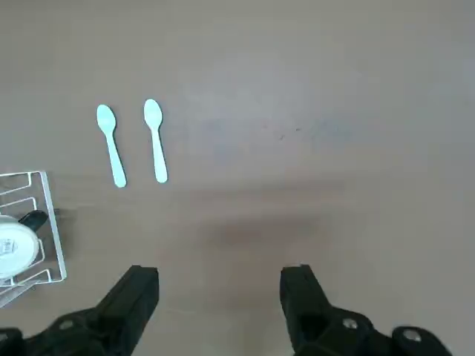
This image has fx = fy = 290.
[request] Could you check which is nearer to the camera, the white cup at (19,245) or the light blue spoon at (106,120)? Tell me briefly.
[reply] the white cup
